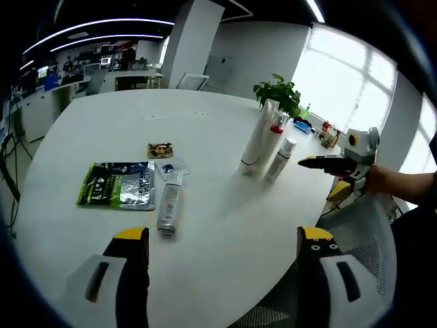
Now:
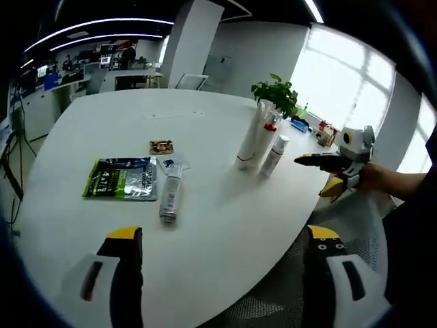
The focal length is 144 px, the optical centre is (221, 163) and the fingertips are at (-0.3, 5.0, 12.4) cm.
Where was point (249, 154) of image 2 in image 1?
[254, 157]
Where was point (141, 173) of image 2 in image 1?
[138, 179]
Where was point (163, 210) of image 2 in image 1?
[161, 222]
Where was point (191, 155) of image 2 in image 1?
[191, 158]
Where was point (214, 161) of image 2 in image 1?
[216, 165]
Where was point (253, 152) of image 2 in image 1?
[258, 155]
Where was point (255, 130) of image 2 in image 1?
[260, 132]
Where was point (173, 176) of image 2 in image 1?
[172, 184]
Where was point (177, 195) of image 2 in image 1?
[176, 204]
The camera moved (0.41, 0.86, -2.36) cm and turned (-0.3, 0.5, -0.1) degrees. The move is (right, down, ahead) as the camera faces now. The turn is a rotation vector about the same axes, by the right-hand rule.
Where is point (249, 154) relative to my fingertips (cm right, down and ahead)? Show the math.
In image 1: (254, 157)
Lens distortion: small
Corrected for the turn = (254, 157) rotated by (0.3, -0.5, 0.1) degrees = (253, 156)
Shift in x = 253 - 249 = 4 px, too small to triangulate
Depth by eye ~ 35.2 cm
Right of the camera ~ 7.0 cm
Down from the camera ~ -2.4 cm
From the fingertips = (right, down, depth) - fingertips = (7.0, -2.4, 35.2) - (-0.3, 5.0, 12.4) = (7.3, -7.4, 22.8) cm
Between the fingers? no
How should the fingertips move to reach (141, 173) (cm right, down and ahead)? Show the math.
In image 1: (138, 179)
Lens distortion: too large to triangulate
Depth by eye ~ 26.7 cm
Right of the camera ~ -16.5 cm
Down from the camera ~ 1.9 cm
From the fingertips = (right, down, depth) - fingertips = (-16.5, 1.9, 26.7) - (-0.3, 5.0, 12.4) = (-16.2, -3.1, 14.3) cm
Between the fingers? no
